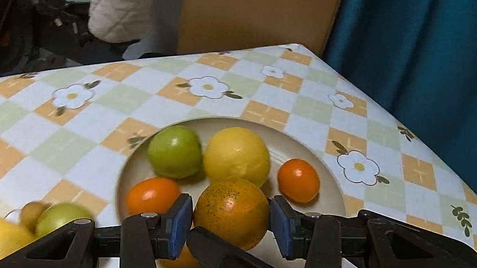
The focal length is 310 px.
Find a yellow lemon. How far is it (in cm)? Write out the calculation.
Pixel: (237, 162)
Edges: (205, 150), (270, 160)
Size in the image = √((270 − 205)² + (160 − 150)²) = 66 px
True size ≈ 5.4 cm
Depth = focal length × true size / size in the image = 310 × 5.4 / 66 = 25.4 cm
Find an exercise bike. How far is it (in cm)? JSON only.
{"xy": [5, 9], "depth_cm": 82.6}
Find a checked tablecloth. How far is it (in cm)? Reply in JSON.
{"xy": [33, 140], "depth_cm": 27.9}
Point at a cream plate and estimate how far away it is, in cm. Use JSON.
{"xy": [331, 180], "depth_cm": 27.4}
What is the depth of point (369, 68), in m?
0.581
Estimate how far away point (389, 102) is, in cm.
56.4
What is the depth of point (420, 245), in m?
0.073
